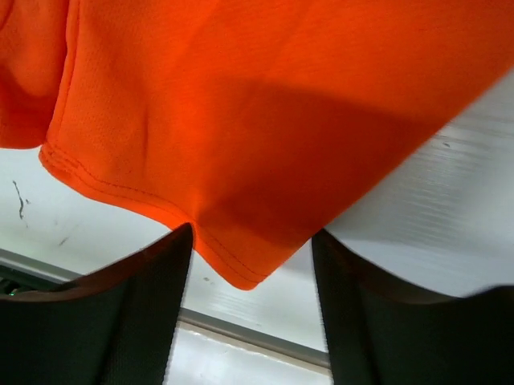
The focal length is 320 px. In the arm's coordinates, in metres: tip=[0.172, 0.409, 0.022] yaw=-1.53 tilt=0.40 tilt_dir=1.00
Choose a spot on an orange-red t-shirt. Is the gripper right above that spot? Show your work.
Orange-red t-shirt: pixel (239, 119)
Where the gripper would land: (251, 230)
Offset right in the image ≈ -0.005 m
Offset up in the image ≈ 0.053 m
Image right, in the arm's axes = (cos(yaw), sin(yaw)) = (cos(-1.53), sin(-1.53)) = (0.041, -0.999)
Image up, in the arm's axes = (-sin(yaw), cos(yaw)) = (0.999, 0.041)
Move = offset right × image right + offset up × image up = -0.005 × (0.041, -0.999) + 0.053 × (0.999, 0.041) = (0.053, 0.007) m
Goal = tip + move = (0.172, 0.409) + (0.053, 0.007) = (0.225, 0.416) m
Length of the move = √(0.053² + 0.007²) = 0.053 m
Lined up (within 0.02 m)? 0.053 ≥ 0.02, so no
